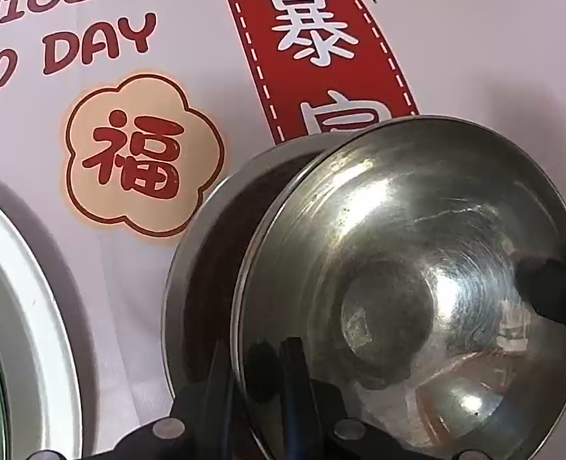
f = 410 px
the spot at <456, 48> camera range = 264 mm
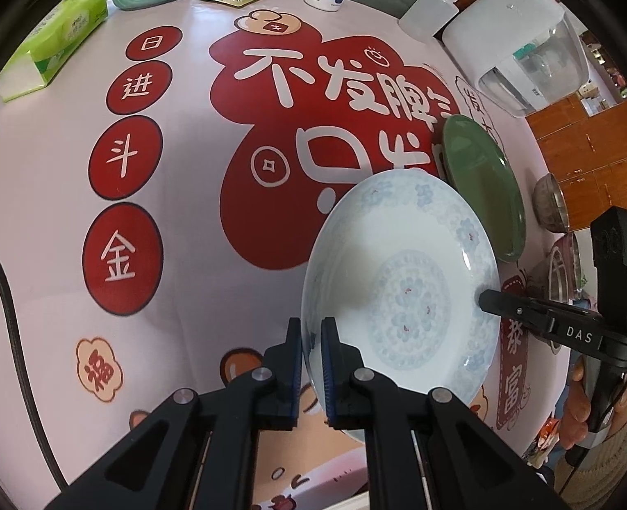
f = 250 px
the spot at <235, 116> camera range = 150 mm
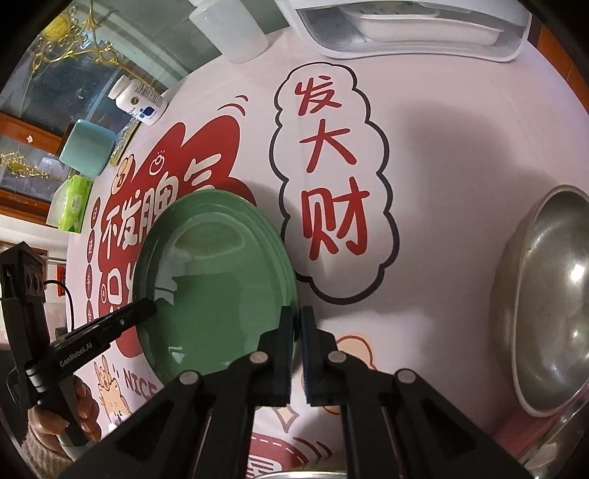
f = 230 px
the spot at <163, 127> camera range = 248 mm
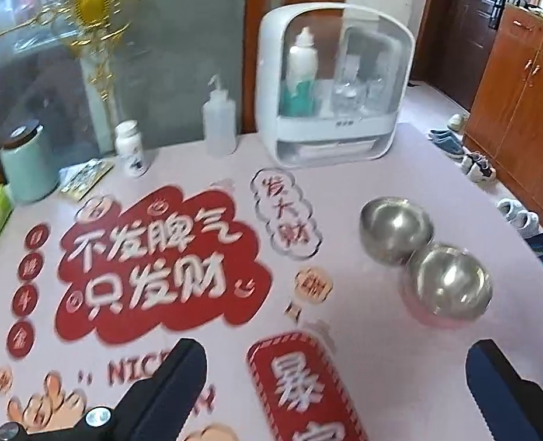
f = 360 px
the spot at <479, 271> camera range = 416 mm
